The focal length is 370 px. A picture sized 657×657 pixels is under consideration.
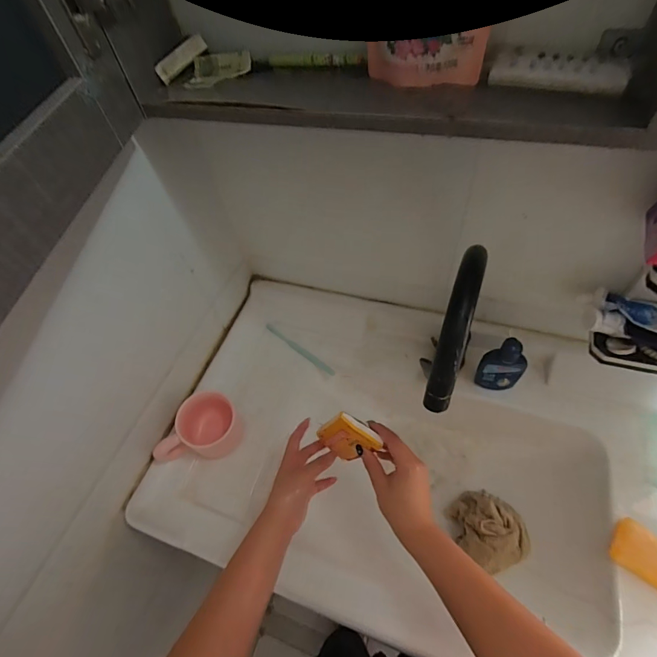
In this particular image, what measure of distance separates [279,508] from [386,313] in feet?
1.247

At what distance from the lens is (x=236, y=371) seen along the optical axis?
663 millimetres

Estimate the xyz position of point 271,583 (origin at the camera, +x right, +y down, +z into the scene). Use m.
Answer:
(-0.060, 0.269, 0.387)

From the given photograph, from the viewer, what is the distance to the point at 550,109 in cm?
29.0

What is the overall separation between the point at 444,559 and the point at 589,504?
0.305 m

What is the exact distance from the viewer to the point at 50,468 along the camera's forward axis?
412mm

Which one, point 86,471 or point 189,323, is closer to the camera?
point 86,471

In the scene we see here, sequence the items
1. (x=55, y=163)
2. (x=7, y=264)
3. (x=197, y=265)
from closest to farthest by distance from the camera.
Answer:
(x=7, y=264) < (x=55, y=163) < (x=197, y=265)

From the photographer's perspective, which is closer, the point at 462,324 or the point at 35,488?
the point at 462,324

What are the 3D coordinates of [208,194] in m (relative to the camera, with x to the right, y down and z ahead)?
(-0.187, -0.210, 0.572)

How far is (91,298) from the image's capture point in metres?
0.425

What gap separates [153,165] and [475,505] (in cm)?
65.5

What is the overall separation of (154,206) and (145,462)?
374mm

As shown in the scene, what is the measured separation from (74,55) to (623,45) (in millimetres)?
450

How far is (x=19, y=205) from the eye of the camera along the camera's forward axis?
245mm

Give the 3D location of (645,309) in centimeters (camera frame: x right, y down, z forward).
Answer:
(40.4, -2.4, 46.7)

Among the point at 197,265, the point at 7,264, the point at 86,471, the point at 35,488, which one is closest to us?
the point at 7,264

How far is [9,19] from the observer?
0.334 metres

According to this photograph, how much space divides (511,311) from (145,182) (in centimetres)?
55.6

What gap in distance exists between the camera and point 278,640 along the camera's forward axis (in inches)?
42.67

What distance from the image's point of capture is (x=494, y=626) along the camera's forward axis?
313 mm

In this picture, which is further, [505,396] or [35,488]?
[505,396]

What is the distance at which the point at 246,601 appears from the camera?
0.362 metres
